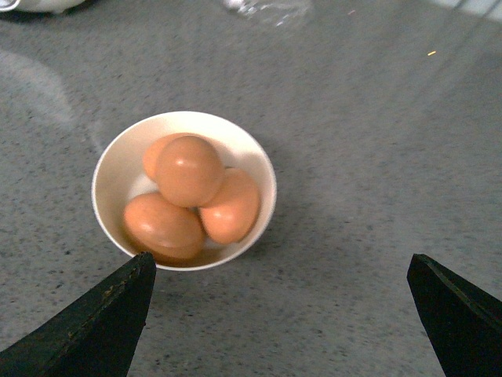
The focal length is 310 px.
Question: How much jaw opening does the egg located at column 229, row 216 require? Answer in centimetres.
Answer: 3.2

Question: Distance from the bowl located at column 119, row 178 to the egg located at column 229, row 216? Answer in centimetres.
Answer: 8.3

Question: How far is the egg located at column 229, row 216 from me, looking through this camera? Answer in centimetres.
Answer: 20.9

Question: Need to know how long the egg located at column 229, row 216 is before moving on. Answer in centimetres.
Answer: 5.2

